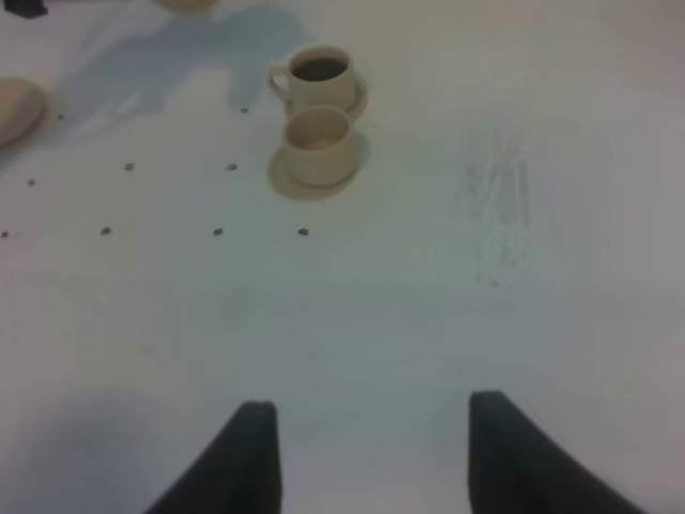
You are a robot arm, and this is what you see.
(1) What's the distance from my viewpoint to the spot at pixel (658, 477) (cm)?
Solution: 33 cm
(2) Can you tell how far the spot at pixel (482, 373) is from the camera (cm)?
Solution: 38 cm
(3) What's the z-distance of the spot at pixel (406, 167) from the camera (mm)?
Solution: 500 mm
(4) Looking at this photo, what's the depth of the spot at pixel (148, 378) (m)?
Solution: 0.40 m
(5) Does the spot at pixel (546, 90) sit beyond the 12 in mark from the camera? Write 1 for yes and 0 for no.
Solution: 1
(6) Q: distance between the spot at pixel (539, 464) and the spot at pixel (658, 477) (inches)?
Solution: 11 in
